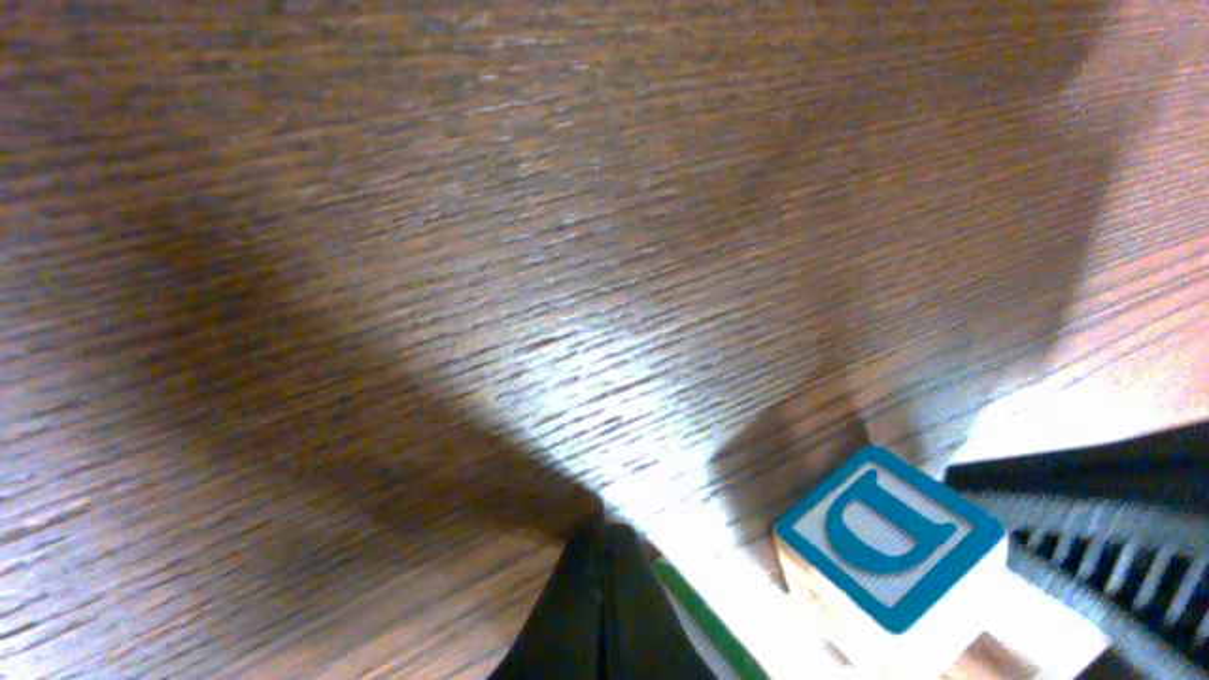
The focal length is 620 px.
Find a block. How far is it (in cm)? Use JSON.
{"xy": [892, 550], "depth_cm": 11.0}
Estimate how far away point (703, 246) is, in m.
0.084
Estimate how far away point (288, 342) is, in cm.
6.1
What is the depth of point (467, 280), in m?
0.068
